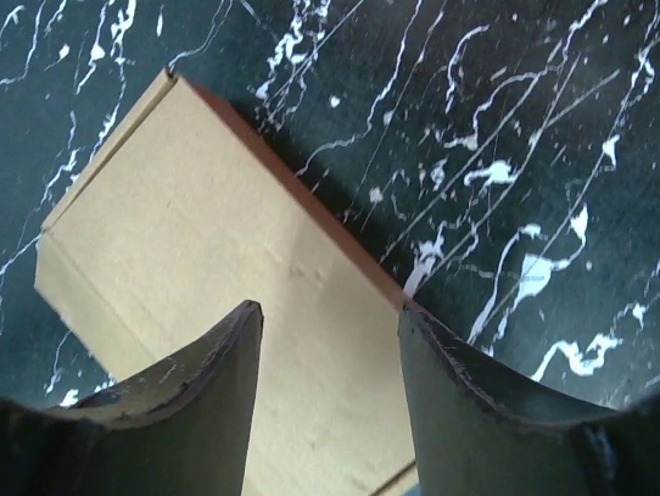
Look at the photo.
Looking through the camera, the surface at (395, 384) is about one hundred seventy-six millimetres away.
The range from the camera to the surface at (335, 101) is two hundred twenty-seven millimetres.
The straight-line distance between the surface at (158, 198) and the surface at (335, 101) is ninety-three millimetres.
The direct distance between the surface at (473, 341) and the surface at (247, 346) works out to one hundred thirty-one millimetres.
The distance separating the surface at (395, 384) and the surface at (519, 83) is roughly one hundred forty millimetres.
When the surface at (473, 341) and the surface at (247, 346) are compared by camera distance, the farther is the surface at (473, 341).
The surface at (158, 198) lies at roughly one hundred ninety-five millimetres from the camera.
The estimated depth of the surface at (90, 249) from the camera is two hundred four millimetres.
